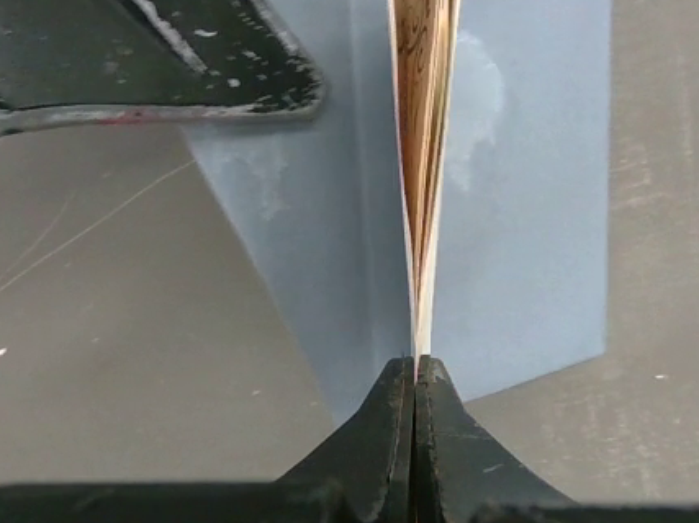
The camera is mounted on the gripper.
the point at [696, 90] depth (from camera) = 24.2 centimeters
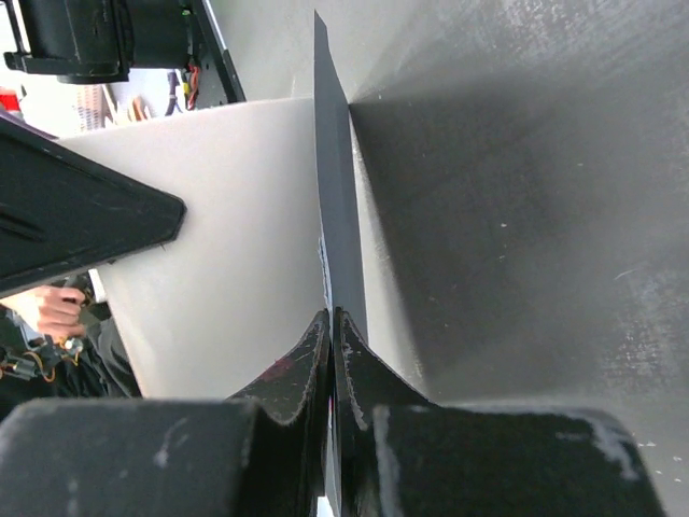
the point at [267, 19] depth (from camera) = 31.4 centimeters
